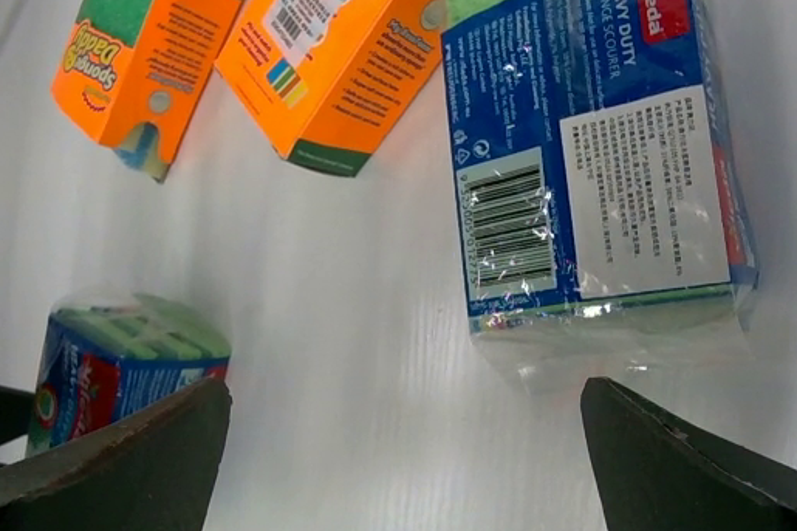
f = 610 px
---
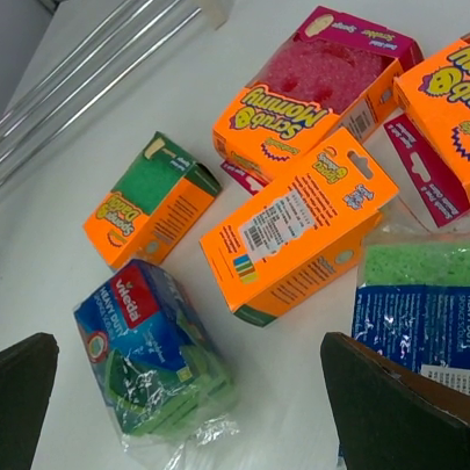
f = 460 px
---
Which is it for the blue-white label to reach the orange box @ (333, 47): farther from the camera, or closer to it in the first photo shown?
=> farther
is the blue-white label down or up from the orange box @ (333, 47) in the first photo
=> down
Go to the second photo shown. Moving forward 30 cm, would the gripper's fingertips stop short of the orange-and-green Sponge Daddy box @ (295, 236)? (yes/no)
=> no
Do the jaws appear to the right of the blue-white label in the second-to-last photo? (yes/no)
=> no
